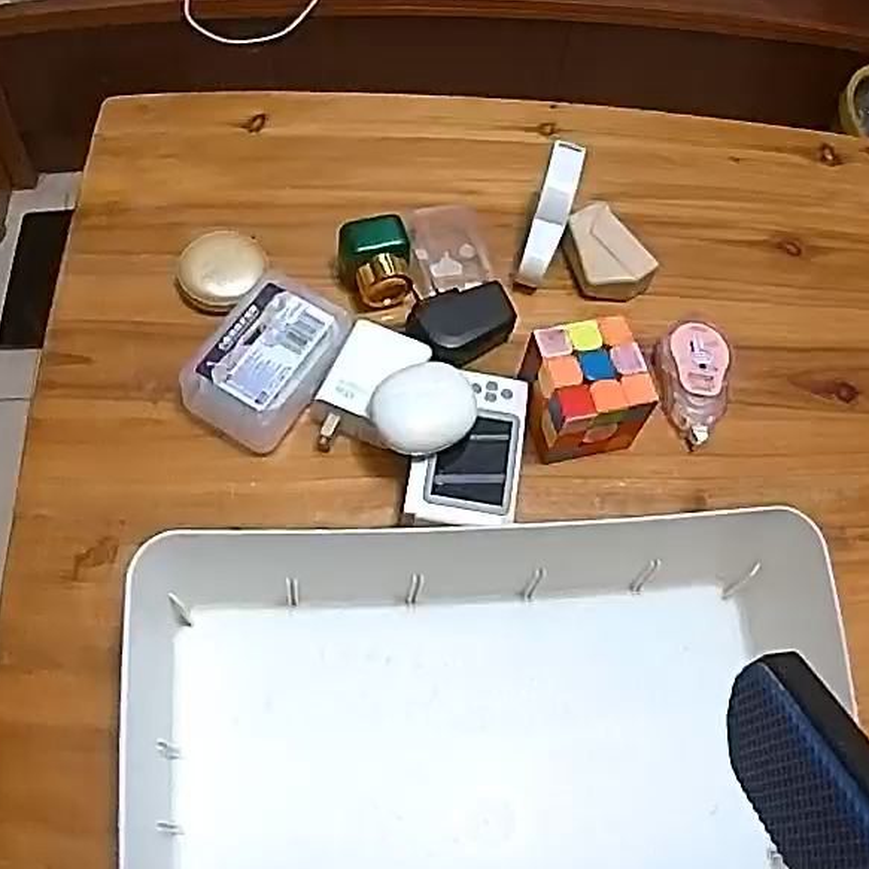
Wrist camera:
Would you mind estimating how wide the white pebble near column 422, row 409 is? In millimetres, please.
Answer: 52mm.
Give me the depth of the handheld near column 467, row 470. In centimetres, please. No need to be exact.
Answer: 45cm.
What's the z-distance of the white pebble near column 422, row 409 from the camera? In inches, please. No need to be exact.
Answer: 17in.
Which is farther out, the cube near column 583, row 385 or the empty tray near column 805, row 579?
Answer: The cube.
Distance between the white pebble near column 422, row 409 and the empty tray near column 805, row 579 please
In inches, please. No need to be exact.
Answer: 8in.
